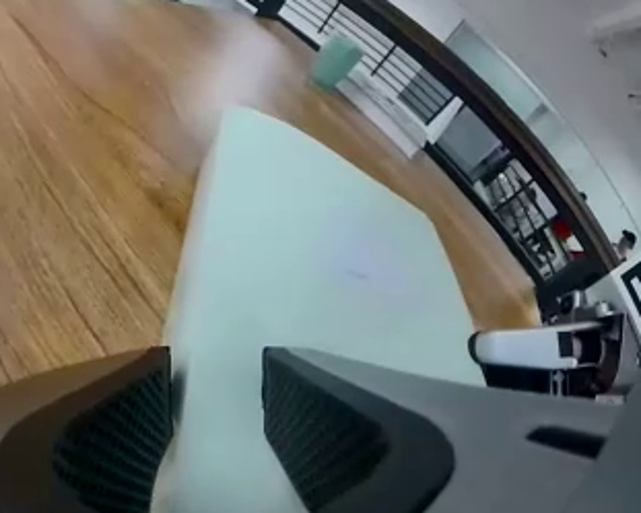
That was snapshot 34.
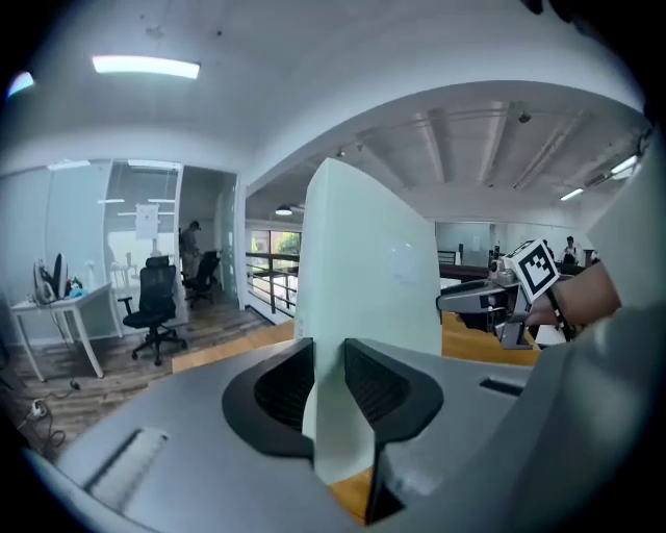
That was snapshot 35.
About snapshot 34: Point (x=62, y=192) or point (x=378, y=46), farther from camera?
point (x=378, y=46)
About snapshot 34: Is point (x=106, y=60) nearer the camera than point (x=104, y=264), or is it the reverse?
point (x=104, y=264)
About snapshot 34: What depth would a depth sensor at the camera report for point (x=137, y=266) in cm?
about 14.8 cm
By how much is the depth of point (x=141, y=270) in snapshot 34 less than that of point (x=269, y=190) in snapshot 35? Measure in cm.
503.8 cm
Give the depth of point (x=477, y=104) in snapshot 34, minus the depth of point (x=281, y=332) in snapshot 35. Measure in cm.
23.2 cm
